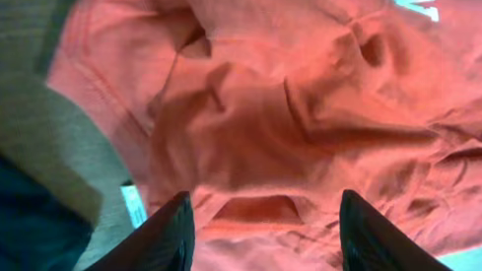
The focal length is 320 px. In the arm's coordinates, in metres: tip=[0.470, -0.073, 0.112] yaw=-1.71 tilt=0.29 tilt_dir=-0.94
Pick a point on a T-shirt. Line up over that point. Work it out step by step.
T-shirt: at (273, 93)
Going straight down, the gripper lands at: (231, 108)
Offset right in the image ≈ 0.026 m
Offset up in the image ≈ 0.007 m
Image right, in the arm's axes = (cos(yaw), sin(yaw)) = (cos(-1.71), sin(-1.71)) = (-0.139, -0.990)
Image up, in the arm's axes = (-sin(yaw), cos(yaw)) = (0.990, -0.139)
Move = offset right × image right + offset up × image up = 0.026 × (-0.139, -0.990) + 0.007 × (0.990, -0.139) = (0.003, -0.027) m
New position = tip + move = (0.470, -0.073) + (0.003, -0.027) = (0.473, -0.100) m
Distance to move = √(0.003² + (-0.027)²) = 0.027 m
Already lined up (within 0.02 m)? 0.027 ≥ 0.02, so no
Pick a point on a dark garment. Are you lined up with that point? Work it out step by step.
Dark garment: at (17, 231)
Going straight down, the gripper lands at: (231, 108)
Offset right in the image ≈ -0.122 m
Offset up in the image ≈ -0.061 m
Image right, in the arm's axes = (cos(yaw), sin(yaw)) = (cos(-1.71), sin(-1.71)) = (-0.139, -0.990)
Image up, in the arm's axes = (-sin(yaw), cos(yaw)) = (0.990, -0.139)
Move = offset right × image right + offset up × image up = -0.122 × (-0.139, -0.990) + (-0.061) × (0.990, -0.139) = (-0.043, 0.129) m
New position = tip + move = (0.470, -0.073) + (-0.043, 0.129) = (0.427, 0.056) m
Distance to move = √((-0.043)² + 0.129²) = 0.136 m
Lined up (within 0.02 m)? 0.136 ≥ 0.02, so no
